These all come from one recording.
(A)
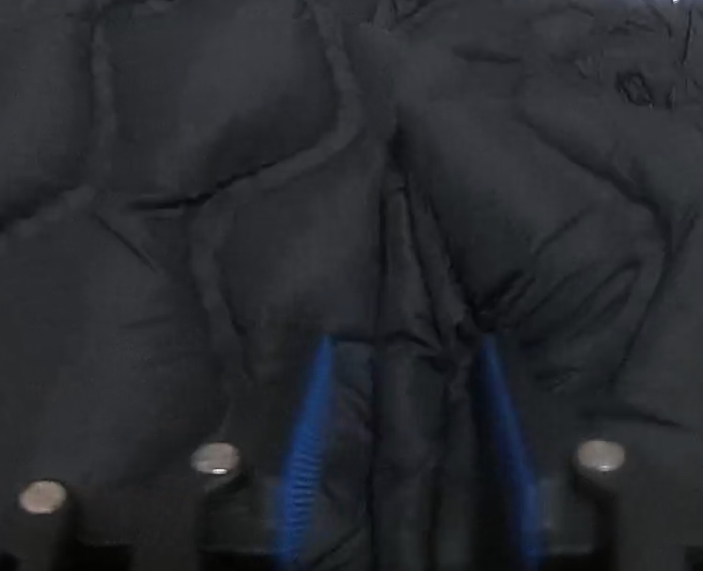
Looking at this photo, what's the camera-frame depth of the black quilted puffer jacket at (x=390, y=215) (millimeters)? 137 mm
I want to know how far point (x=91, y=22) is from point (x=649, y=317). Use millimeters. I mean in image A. 173 mm
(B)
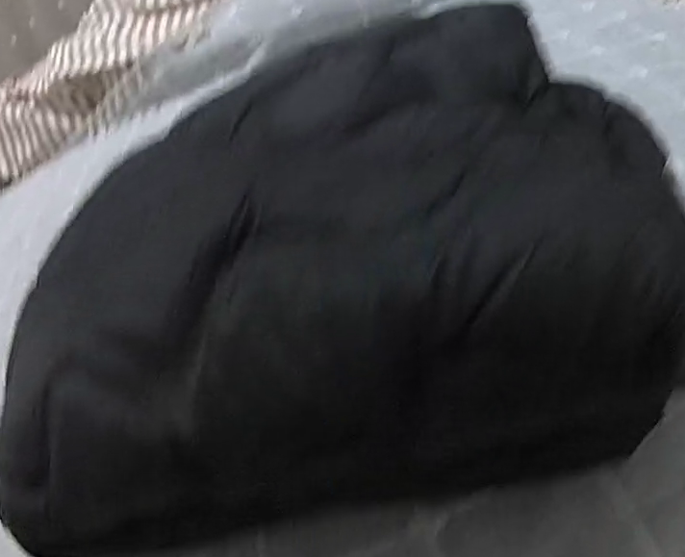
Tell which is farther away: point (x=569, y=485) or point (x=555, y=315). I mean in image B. point (x=569, y=485)
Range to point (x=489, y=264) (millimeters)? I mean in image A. 133 mm
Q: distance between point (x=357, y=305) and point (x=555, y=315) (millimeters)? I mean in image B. 46 mm
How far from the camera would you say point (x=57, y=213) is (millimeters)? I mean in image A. 123 mm
